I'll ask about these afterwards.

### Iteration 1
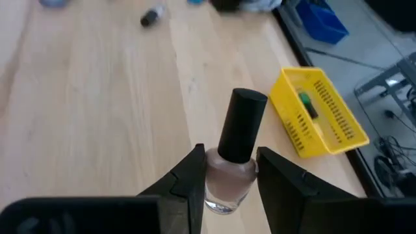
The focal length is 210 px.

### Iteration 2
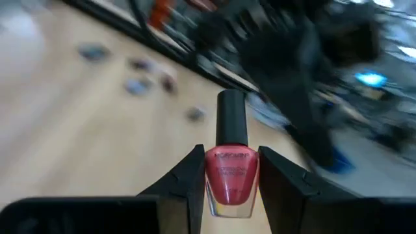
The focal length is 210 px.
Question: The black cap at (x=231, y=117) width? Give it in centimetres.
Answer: 1.5 cm

